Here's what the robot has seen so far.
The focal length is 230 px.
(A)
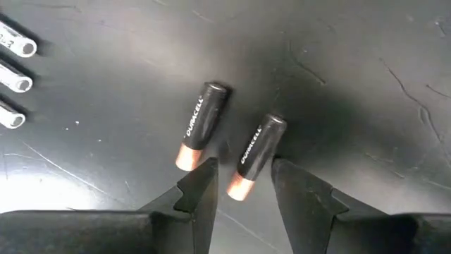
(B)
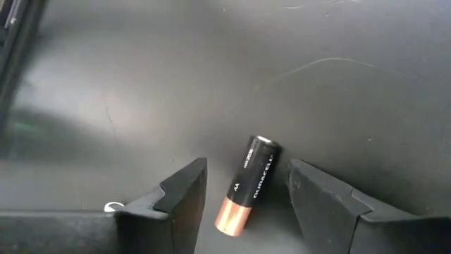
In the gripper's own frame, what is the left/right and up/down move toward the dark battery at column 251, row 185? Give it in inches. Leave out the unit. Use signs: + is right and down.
[0.1, 0.3]
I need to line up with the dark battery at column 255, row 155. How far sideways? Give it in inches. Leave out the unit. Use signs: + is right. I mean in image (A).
0.1
